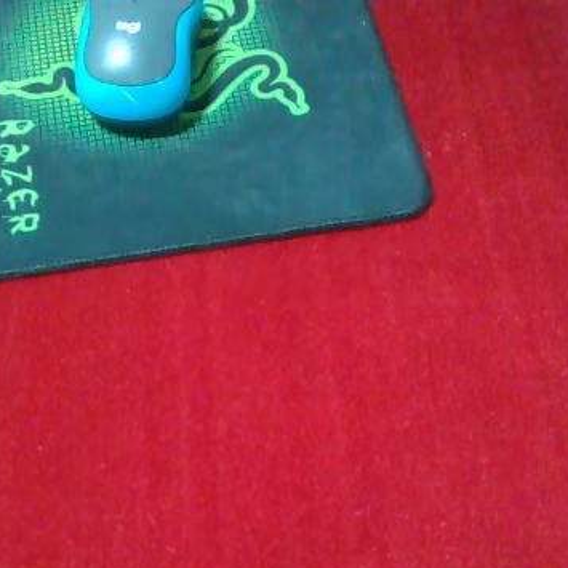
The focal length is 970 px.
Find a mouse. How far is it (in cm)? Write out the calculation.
Location: (136, 44)
Edge pixels: (76, 62), (192, 62)
Size in pixels = 192 − 76 = 116 px
Real size ≈ 5.4 cm
Distance from the camera = focal length × real size / size in pixels = 970 × 5.4 / 116 = 45.2 cm
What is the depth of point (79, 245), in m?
0.435
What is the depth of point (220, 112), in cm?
47.6
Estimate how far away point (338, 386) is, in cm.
40.2
